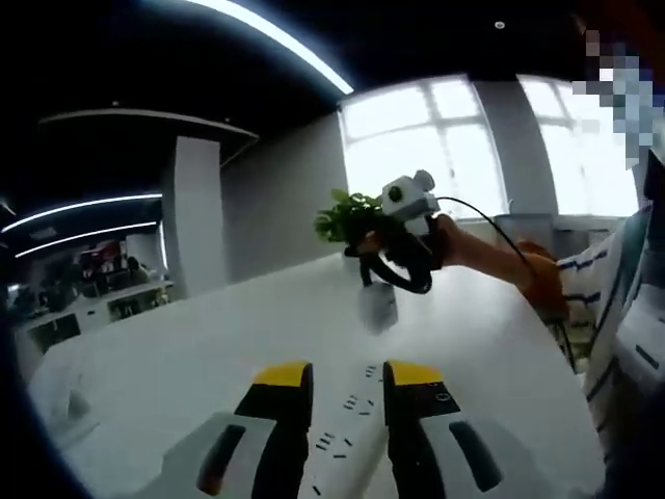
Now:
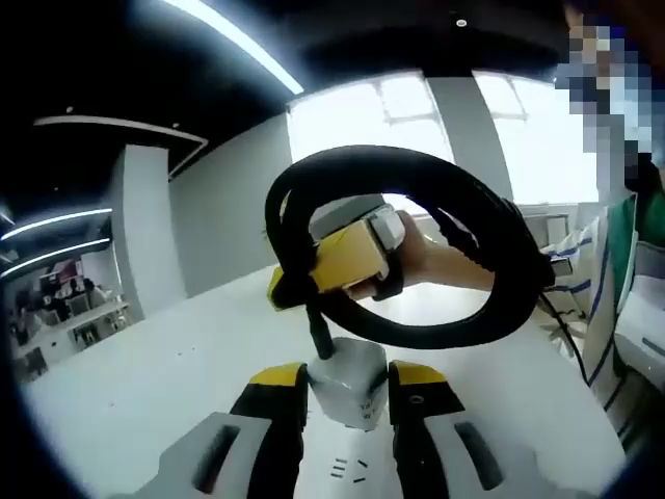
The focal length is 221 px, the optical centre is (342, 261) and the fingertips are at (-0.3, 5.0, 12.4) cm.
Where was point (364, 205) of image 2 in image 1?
[409, 208]
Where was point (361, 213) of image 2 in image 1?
[406, 216]
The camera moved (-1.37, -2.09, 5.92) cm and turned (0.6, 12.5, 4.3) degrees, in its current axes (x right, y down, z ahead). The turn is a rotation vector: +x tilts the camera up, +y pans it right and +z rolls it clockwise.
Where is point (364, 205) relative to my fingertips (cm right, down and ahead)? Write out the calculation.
Match in image 1: (409, 208)
Lens distortion: too large to triangulate
Depth ≈ 19.2 cm
Right of the camera = (x - centre x) * depth / focal length = (364 - 342) * 19.2 / 221 = 1.9 cm
Down from the camera = (y - centre y) * depth / focal length = (205 - 261) * 19.2 / 221 = -4.9 cm
Offset = (right, down, depth) - fingertips = (1.9, -4.9, 19.2) - (-0.3, 5.0, 12.4) = (2.2, -9.9, 6.8) cm
Between the fingers? no
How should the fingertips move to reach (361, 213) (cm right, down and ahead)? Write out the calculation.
Match in image 1: (406, 216)
Lens distortion: too large to triangulate
Depth ≈ 19.3 cm
Right of the camera = (x - centre x) * depth / focal length = (361 - 342) * 19.3 / 221 = 1.7 cm
Down from the camera = (y - centre y) * depth / focal length = (213 - 261) * 19.3 / 221 = -4.2 cm
Offset = (right, down, depth) - fingertips = (1.7, -4.2, 19.3) - (-0.3, 5.0, 12.4) = (2.0, -9.2, 6.9) cm
Between the fingers? no
